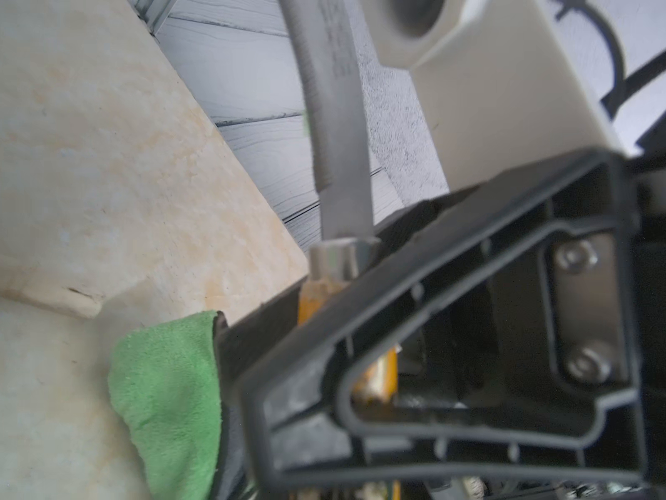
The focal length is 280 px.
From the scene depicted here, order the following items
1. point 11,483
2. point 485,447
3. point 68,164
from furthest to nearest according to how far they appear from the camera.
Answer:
point 68,164, point 11,483, point 485,447

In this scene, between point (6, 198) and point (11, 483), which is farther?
point (6, 198)

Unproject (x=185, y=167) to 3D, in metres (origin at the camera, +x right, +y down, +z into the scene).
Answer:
(-0.209, -0.108, 0.401)

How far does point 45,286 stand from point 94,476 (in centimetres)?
12.5

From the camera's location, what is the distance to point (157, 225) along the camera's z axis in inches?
12.46

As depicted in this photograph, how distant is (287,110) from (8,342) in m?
0.493

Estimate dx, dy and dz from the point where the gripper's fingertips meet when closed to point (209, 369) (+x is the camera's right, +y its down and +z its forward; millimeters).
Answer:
(-88, 25, 102)

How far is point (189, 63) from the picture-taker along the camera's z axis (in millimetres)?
537

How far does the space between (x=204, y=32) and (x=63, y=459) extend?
1.969ft

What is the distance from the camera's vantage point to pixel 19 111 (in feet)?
0.837

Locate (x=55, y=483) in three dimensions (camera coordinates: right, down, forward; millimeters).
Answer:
(-170, 133, 163)

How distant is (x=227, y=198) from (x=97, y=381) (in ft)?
0.963

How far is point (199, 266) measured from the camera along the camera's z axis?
337mm

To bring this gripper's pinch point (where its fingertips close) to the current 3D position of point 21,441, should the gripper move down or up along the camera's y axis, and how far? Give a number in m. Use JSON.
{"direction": "down", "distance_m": 0.052}

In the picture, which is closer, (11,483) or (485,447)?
(485,447)

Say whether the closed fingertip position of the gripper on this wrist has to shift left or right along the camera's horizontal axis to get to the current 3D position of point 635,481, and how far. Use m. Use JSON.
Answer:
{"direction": "right", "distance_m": 0.057}

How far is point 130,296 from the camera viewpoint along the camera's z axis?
0.253 m

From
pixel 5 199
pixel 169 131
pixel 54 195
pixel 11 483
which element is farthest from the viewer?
pixel 169 131

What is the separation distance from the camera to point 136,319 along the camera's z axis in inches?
9.79

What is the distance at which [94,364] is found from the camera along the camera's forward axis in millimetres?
208

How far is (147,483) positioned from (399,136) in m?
0.552

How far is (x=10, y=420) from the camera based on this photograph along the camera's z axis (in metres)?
0.162

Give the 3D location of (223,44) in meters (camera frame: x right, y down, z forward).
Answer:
(-0.196, -0.345, 0.521)

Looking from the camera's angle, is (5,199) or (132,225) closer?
(5,199)

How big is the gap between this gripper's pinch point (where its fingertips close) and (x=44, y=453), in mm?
202

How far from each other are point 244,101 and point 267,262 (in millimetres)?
308

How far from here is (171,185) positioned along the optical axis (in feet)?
1.195
